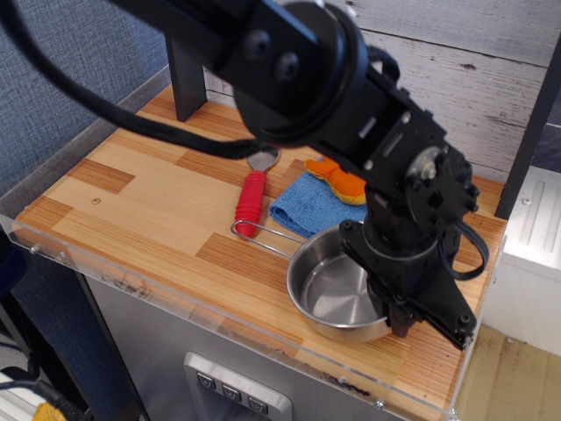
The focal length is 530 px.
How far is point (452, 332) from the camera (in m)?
0.306
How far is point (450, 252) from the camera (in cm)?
31.2
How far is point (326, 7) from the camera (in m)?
0.170
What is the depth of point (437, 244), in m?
0.291
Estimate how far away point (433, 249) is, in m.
0.291
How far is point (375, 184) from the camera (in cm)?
21.2
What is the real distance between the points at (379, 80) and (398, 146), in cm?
2.9
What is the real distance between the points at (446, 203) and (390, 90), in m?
0.076
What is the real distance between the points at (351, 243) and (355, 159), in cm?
13.6
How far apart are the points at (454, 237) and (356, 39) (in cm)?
17.4
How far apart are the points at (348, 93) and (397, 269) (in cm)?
15.4
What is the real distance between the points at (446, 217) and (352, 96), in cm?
11.5
